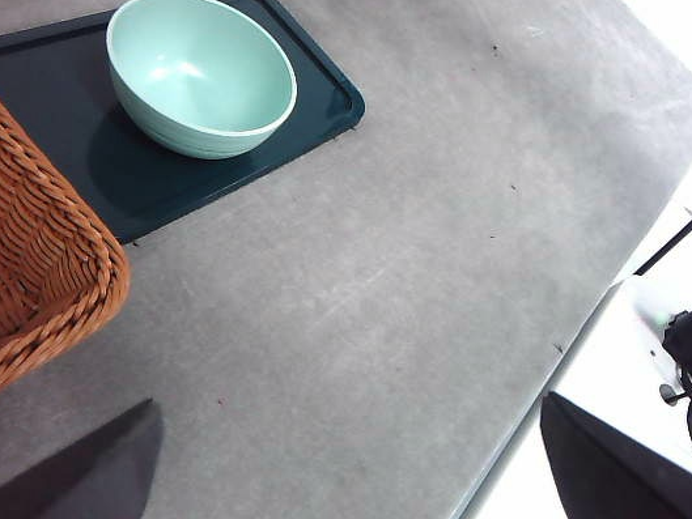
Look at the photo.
Using clock directions with 12 straight ahead, is the teal bowl near x=203, y=79 nearer 3 o'clock or 9 o'clock for someone in front of the camera facing it?

3 o'clock

Gust hitting the dark tray near x=46, y=72 on its centre-facing side: would it move right or left in the photo?

left

